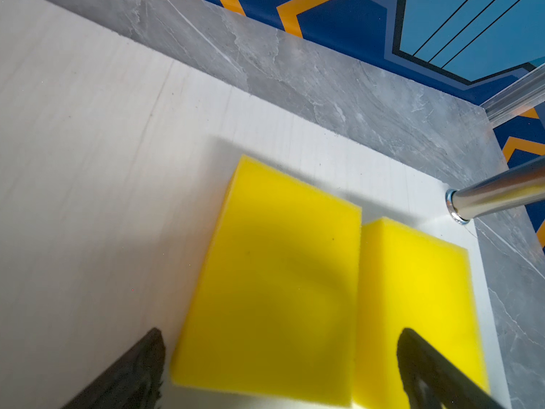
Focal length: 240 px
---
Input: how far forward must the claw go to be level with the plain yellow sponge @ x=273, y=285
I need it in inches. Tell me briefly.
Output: Approximately 0.5 in.
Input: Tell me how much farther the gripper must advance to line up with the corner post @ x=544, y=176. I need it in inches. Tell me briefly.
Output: 3.6 in or so.
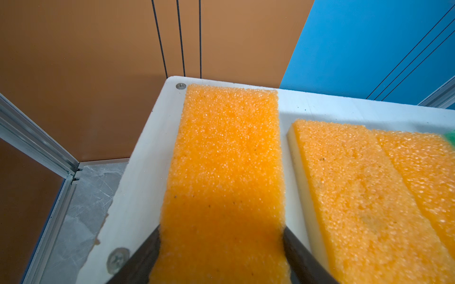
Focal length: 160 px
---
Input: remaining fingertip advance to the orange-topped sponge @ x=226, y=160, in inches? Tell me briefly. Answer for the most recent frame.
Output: 0.8 in along the approach axis.
